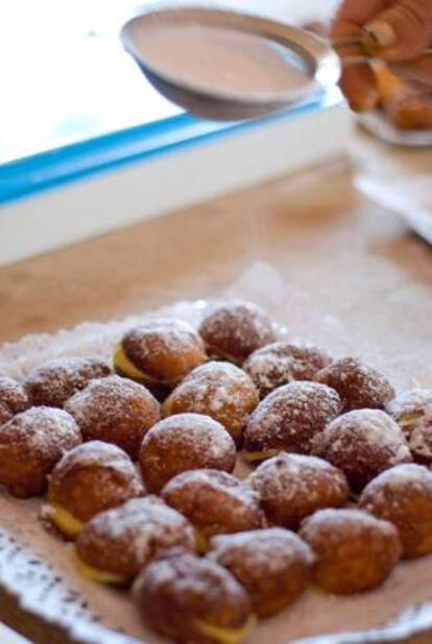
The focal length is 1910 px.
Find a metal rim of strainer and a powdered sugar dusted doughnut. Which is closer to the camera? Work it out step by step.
Metal rim of strainer: at (245, 24), depth ≈ 103.2 cm
Powdered sugar dusted doughnut: at (129, 539), depth ≈ 85.4 cm
Comparison: 85.4 < 103.2
Closer: powdered sugar dusted doughnut
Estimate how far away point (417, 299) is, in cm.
116.6
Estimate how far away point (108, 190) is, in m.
1.222
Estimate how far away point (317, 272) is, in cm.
120.3
